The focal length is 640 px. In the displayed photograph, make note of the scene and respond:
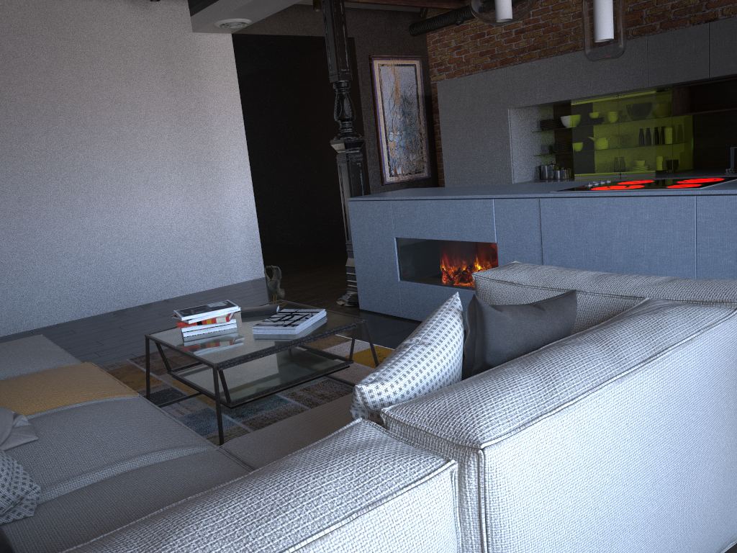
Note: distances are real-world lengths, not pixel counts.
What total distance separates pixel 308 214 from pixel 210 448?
6.87 meters

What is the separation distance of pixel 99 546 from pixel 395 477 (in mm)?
426

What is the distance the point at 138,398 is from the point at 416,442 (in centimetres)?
147

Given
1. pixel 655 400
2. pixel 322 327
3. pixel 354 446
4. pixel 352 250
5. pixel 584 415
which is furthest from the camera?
pixel 352 250

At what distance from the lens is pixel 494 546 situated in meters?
1.09

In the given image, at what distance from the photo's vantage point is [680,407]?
55.7 inches

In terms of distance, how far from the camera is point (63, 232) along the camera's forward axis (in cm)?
542

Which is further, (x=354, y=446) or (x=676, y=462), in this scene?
(x=676, y=462)

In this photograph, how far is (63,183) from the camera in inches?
212

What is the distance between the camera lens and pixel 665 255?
2.84 meters

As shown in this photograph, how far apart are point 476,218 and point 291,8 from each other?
13.3 ft

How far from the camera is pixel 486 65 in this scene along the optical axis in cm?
713

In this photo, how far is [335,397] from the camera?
10.1ft

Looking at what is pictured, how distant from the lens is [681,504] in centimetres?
140

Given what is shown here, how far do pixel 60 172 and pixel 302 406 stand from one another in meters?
3.61

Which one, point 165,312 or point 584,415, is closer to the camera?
point 584,415

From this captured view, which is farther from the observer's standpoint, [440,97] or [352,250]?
[440,97]

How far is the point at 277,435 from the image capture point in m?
1.82

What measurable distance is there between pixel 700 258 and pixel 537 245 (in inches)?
33.1

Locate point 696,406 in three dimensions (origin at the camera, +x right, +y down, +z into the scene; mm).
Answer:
(748, 287, 1456)

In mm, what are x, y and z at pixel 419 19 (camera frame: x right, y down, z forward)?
(617, -3133, 7649)

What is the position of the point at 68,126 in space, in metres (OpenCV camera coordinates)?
(-2.52, -1.30, 5.37)

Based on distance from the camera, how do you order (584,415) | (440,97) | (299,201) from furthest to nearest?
(299,201), (440,97), (584,415)
